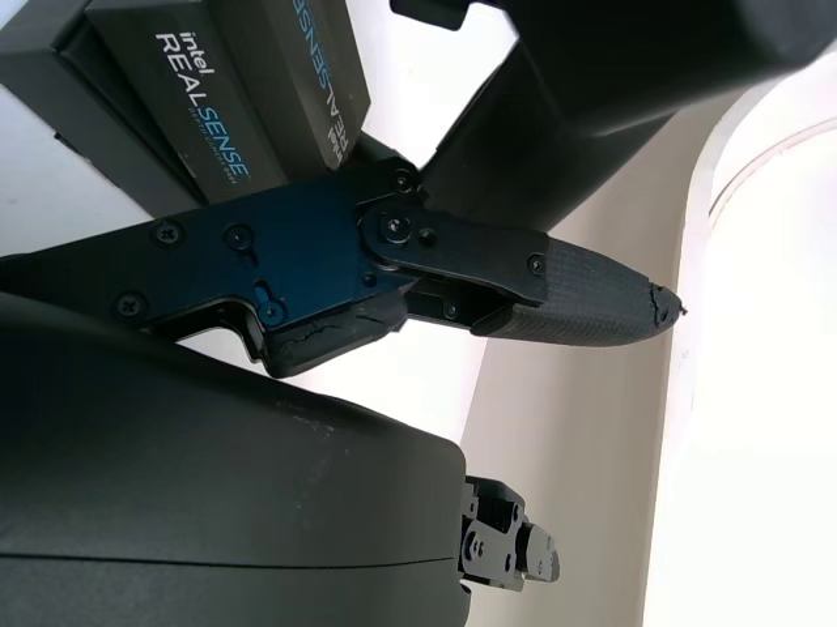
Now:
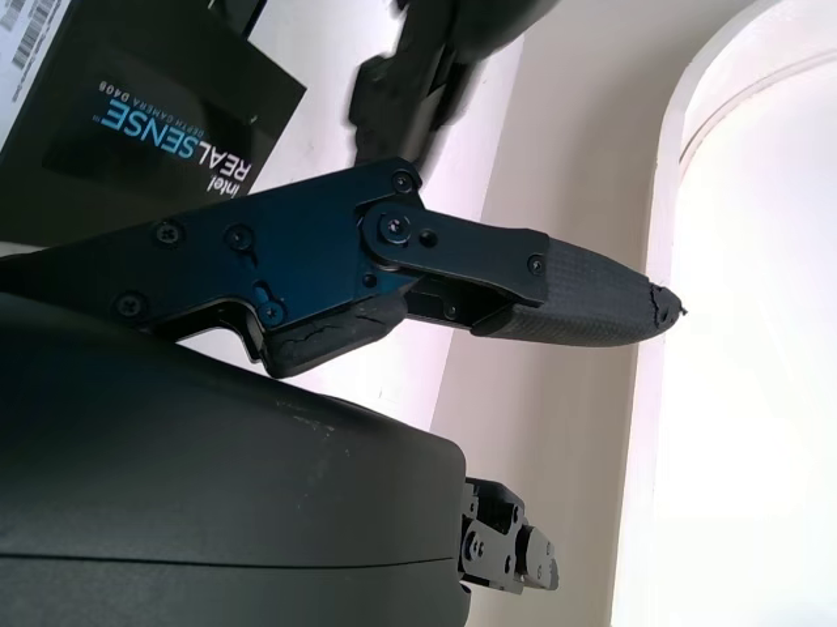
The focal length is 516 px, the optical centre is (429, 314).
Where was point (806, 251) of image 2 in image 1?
out of view
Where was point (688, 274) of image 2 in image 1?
[719, 333]
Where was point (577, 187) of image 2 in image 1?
[603, 240]
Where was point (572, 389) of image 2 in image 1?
[599, 452]
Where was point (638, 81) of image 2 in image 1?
[665, 136]
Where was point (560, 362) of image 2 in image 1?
[586, 422]
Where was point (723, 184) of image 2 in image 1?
[754, 241]
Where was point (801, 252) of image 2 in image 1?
out of view
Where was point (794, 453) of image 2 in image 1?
out of view
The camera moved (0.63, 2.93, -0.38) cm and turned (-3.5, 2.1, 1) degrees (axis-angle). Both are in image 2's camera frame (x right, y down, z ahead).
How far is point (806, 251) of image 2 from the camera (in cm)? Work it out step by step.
Same point in image 1: out of view, so can't triangulate
Depth by eye ≈ 62.5 cm
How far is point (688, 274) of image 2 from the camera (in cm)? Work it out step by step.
Same point in image 1: (719, 333)
Lens distortion: small
With the camera's turn undone = (719, 333) rotated by (3.5, -2.1, -1) degrees = (695, 297)
Parallax in y = 297 − 274 = 23 px
Pixels from centre = 297 − 314 = -17 px
Depth = (focal length × move down − pixels from centre × move ahead) / parallax = (516 × 2.93 − (-17) × (-0.38)) / 23 = (1511.88 − 6.46) / 23 = 1505.42 / 23 = 65.5 cm
